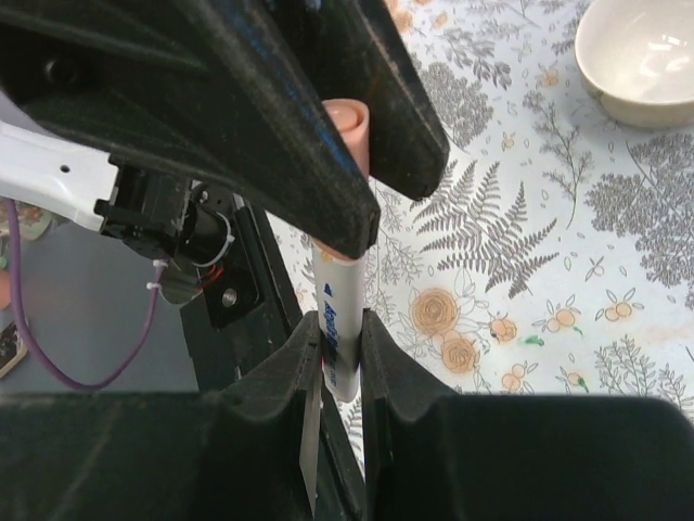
Q: Are the camera and the surface at column 517, row 290 less than 60 centimetres apart? True or false?
A: true
Q: camera to the surface at column 259, row 138 longer than camera to the surface at column 91, row 270? True or false?
A: false
Q: The surface at column 183, row 375 is it farther from camera than the pen at column 342, row 315? True or false?
A: true
Q: Taking 5 centimetres as the threshold, is the surface at column 23, row 431 beyond it from the camera? True or false?
A: false
Q: camera to the surface at column 503, row 60 distance pls
Tell me briefly.
A: About 39.4 centimetres.
Q: Work out how far the surface at column 293, row 365 is from the camera's viewpoint. Answer in a sentence.
A: The depth is 9.4 centimetres.
